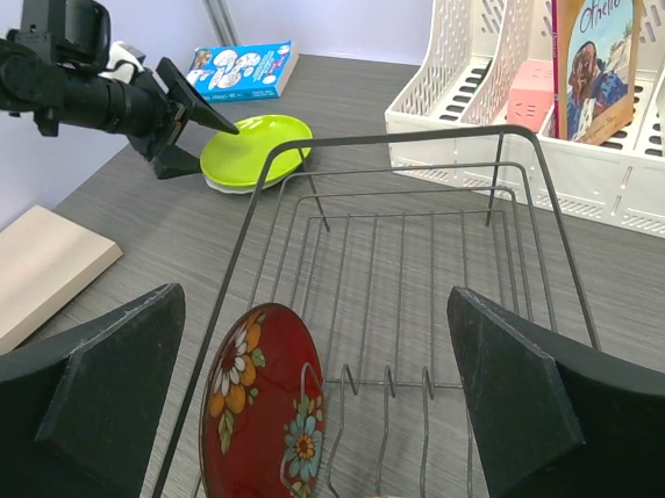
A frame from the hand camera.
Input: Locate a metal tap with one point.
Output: The camera can't see the metal tap from here.
